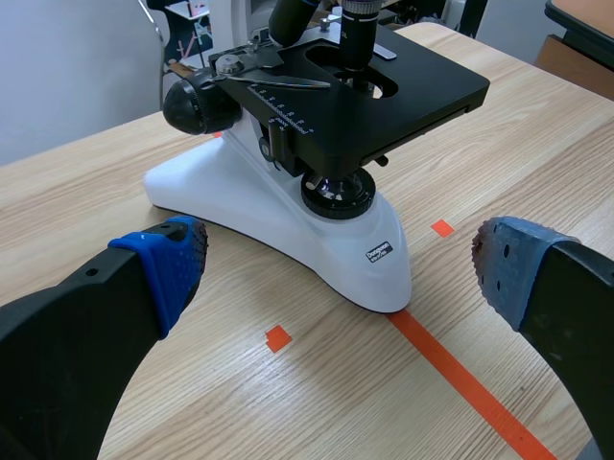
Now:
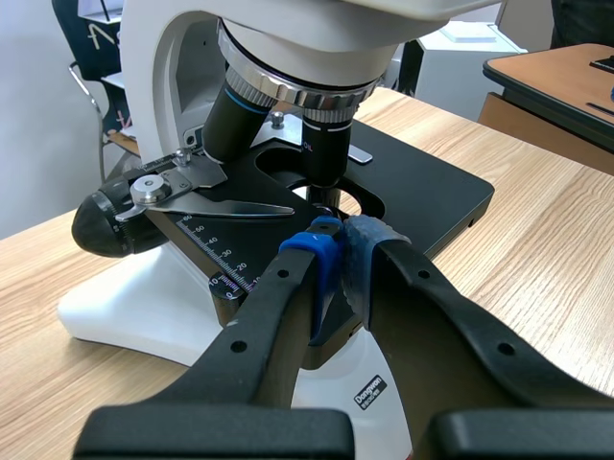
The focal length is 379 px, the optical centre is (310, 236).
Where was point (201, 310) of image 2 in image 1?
[256, 184]
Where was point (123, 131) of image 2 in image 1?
[182, 61]
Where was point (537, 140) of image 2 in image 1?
[591, 86]
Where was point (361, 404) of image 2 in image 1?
[370, 259]
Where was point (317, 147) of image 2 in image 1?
[350, 34]
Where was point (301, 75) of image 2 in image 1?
out of view
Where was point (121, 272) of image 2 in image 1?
[191, 155]
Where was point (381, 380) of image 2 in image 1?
[389, 245]
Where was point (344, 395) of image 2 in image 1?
[358, 249]
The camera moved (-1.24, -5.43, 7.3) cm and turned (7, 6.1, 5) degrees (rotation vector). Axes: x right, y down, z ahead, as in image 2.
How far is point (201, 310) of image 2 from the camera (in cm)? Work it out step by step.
Match in image 1: (256, 184)
Lens distortion: small
With the camera's turn undone = (256, 184) rotated by (-7, -6.1, -5) degrees = (212, 237)
Shift in y = 237 - 310 = -73 px
Pixels from centre = 237 - 236 = 1 px
Depth = (focal length * move down - pixels from centre * move ahead) / shift = (379 * (-5.43) - 1 * 7.3) / (-73) = (-2057.97 - 7.3) / (-73) = -2065.27 / (-73) = 28.3 cm
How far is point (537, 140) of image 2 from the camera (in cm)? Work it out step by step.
Match in image 1: (591, 86)
Lens distortion: small
With the camera's turn undone = (591, 86) rotated by (-7, -6.1, -5) degrees = (513, 126)
Shift in x = 513 - 537 = -24 px
Pixels from centre = 513 - 310 = 203 px
Depth = (focal length * move right - pixels from centre * move ahead) / shift = (379 * (-1.24) - 203 * 7.3) / (-24) = (-469.96 - 1481.9) / (-24) = -1951.86 / (-24) = 81.3 cm
